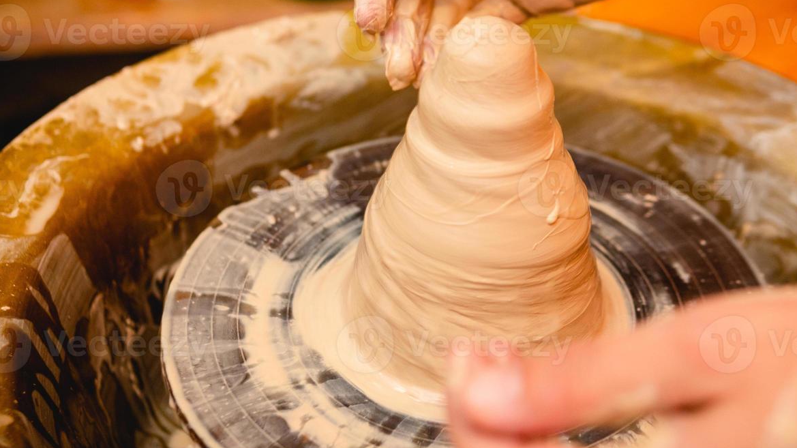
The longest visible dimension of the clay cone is 17.0 cm.
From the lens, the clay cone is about 52.3 cm away.
